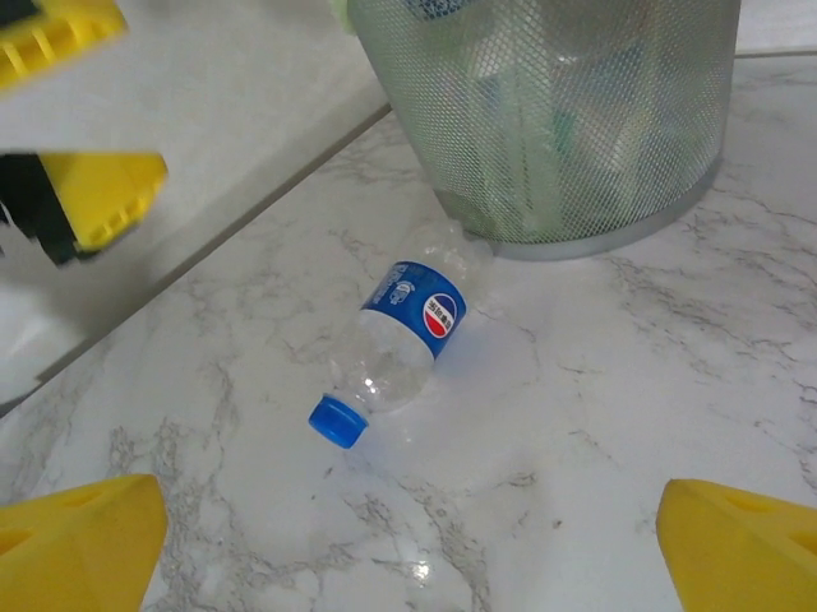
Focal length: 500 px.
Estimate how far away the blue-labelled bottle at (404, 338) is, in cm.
29.5
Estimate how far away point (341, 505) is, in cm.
27.8
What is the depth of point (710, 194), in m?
0.338
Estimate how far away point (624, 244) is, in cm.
33.4
